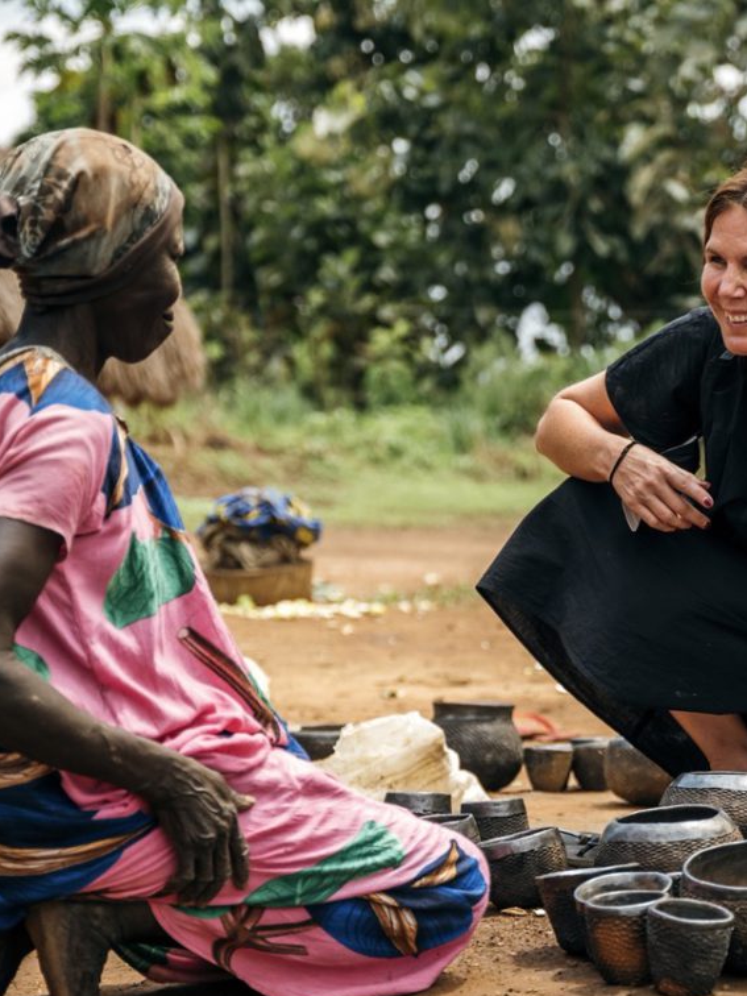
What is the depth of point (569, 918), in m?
2.963
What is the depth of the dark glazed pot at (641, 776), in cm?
432.4
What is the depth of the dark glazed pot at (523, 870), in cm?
331.1
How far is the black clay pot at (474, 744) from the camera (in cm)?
457.4
